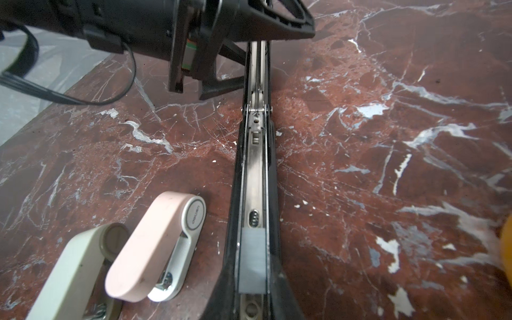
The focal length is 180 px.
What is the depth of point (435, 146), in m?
0.122
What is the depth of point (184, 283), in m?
0.123
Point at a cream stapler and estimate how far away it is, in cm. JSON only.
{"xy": [72, 298], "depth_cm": 10.7}
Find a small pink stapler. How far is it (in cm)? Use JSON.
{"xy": [159, 248], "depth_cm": 10.7}
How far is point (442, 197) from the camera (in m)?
0.107
